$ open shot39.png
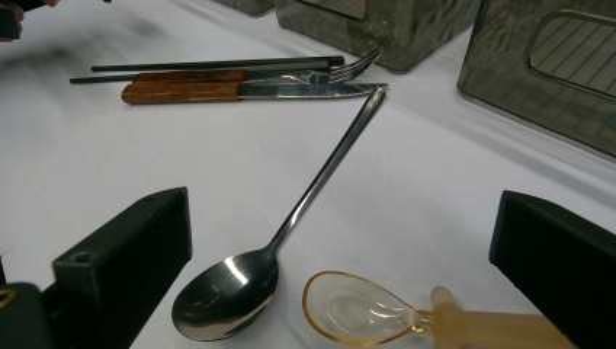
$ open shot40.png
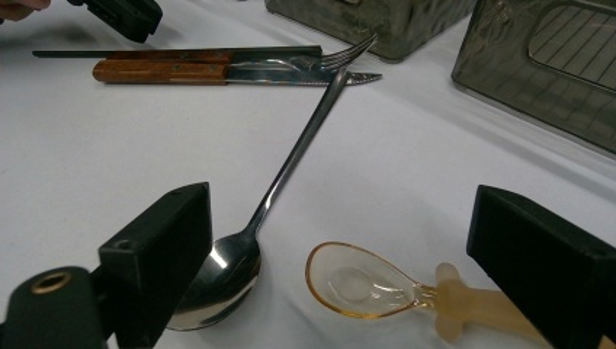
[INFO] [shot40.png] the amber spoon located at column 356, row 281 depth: 12.9 centimeters
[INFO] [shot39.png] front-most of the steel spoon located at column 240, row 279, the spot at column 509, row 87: the steel spoon located at column 240, row 279
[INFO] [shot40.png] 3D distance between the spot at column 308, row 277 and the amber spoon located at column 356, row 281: 2.0 centimeters
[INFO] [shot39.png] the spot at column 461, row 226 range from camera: 15.0 centimeters
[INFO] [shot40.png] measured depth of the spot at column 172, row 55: 23.2 centimeters
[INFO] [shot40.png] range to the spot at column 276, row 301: 12.6 centimeters
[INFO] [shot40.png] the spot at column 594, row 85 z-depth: 15.3 centimeters
